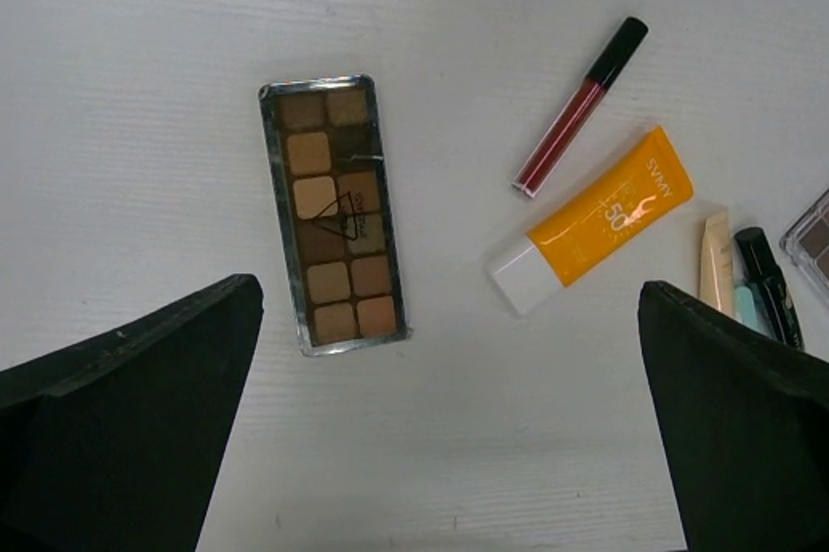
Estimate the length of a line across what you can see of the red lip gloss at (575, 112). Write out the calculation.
Physical span ≈ 10.3 cm
Opposite edges: (521, 191), (640, 21)
Apparent span = √((640 − 521)² + (191 − 21)²) = 208 px
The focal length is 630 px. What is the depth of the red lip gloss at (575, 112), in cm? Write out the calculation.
Distance = focal length × physical span ÷ apparent span = 630 × 10.3 ÷ 208 = 31.2 cm
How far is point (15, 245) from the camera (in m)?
0.274
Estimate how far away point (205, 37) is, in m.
0.277
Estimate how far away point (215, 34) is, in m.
0.278
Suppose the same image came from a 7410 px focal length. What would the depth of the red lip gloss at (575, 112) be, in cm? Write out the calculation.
Distance = focal length × physical span ÷ apparent span = 7410 × 10.3 ÷ 208 = 366.9 cm
